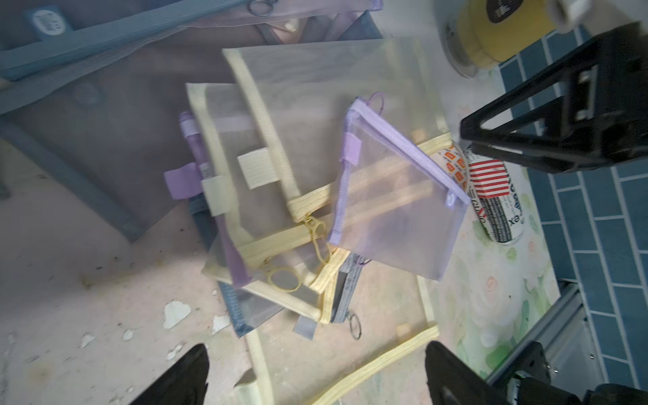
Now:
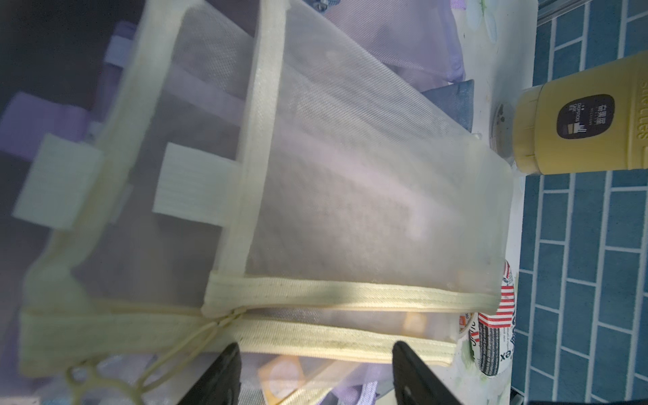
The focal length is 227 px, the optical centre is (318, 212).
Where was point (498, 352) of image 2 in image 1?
[505, 217]
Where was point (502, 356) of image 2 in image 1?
[511, 221]
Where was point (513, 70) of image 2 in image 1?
out of view
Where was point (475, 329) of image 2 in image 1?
[479, 207]
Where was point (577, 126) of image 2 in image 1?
[502, 8]
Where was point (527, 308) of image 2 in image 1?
[551, 197]
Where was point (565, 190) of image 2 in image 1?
hidden
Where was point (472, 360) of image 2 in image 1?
[488, 237]
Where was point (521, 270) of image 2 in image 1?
hidden
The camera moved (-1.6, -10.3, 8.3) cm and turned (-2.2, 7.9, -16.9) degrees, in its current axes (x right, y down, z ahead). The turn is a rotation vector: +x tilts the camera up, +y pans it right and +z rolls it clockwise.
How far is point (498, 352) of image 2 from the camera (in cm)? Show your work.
In image 1: (505, 217)
Lens distortion: small, but non-square pixels can throw off triangulation
Depth by eye ≈ 29.8 cm
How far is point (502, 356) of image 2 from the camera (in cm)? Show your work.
In image 1: (511, 221)
Lens distortion: small, but non-square pixels can throw off triangulation
Depth by eye ≈ 30.3 cm
